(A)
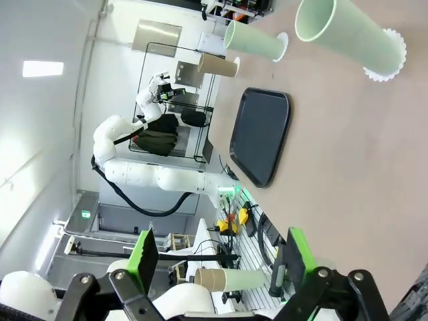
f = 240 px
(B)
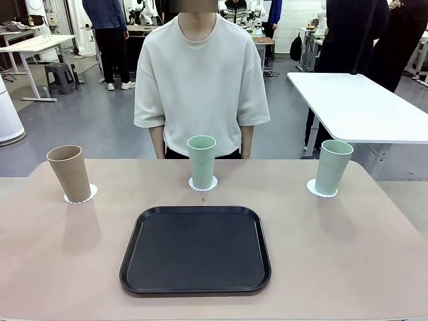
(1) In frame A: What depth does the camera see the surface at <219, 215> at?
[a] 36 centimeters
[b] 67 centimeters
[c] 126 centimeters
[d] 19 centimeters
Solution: c
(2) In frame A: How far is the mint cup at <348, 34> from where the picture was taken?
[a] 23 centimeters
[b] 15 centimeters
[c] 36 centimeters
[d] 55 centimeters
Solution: a
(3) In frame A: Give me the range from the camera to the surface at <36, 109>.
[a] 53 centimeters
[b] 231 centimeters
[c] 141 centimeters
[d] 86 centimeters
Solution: b
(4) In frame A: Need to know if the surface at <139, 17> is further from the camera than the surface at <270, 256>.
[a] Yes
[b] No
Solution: a
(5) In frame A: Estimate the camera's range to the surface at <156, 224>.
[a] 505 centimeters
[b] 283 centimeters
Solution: a
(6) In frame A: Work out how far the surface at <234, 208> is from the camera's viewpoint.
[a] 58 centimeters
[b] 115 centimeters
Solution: b
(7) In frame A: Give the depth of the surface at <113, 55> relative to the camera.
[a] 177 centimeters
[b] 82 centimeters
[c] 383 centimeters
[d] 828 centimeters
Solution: c
